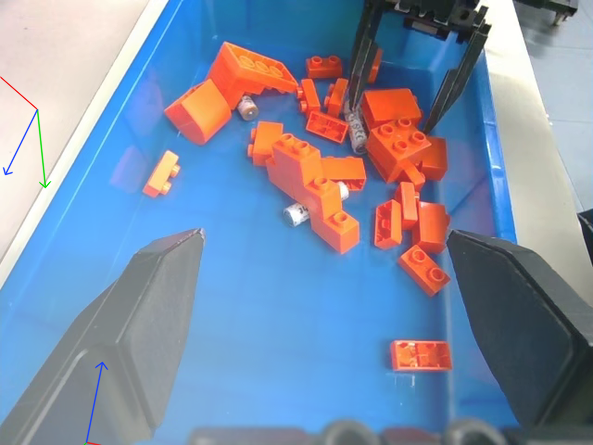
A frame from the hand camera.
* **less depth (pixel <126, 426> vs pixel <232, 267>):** pixel <126, 426>
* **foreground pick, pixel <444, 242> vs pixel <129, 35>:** pixel <444, 242>
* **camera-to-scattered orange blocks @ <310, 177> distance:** 0.210 m
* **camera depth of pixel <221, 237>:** 0.226 m
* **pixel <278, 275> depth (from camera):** 0.217 m
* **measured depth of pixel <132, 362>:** 0.061 m
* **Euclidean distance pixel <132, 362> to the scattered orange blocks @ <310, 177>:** 0.162 m
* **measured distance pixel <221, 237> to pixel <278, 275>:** 0.043 m
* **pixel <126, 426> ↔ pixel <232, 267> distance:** 0.154 m
